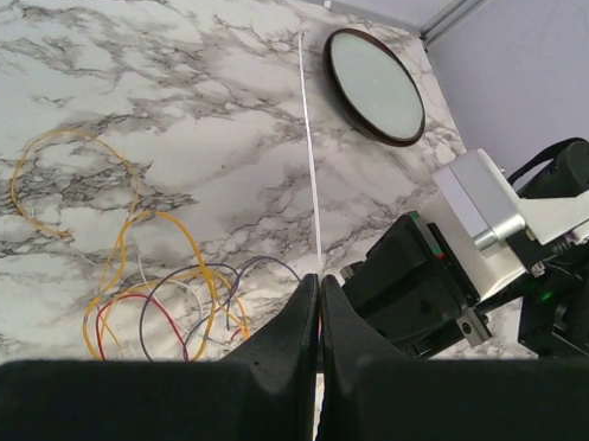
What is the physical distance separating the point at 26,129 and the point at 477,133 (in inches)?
30.38

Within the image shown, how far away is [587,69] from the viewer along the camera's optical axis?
0.736 m

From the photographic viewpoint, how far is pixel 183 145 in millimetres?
489

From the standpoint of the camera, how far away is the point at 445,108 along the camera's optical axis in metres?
0.847

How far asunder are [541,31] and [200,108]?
637mm

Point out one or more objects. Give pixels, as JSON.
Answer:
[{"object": "thin white zip tie", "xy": [311, 153]}, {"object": "wires", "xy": [173, 306]}]

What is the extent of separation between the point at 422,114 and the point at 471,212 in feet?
1.886

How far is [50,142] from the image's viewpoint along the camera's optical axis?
1.357ft

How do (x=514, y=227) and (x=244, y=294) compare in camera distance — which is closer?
(x=514, y=227)

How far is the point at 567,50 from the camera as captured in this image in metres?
0.756

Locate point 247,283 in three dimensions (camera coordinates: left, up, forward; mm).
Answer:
(47, -64, 471)

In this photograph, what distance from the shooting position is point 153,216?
17.41 inches

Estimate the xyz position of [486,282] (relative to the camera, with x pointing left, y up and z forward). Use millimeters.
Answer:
(-99, -32, 232)

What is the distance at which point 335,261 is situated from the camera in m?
0.551

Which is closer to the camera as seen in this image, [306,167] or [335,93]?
[306,167]

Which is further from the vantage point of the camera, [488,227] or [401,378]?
[488,227]

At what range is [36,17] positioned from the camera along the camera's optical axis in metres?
0.450

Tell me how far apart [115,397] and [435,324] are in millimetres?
217
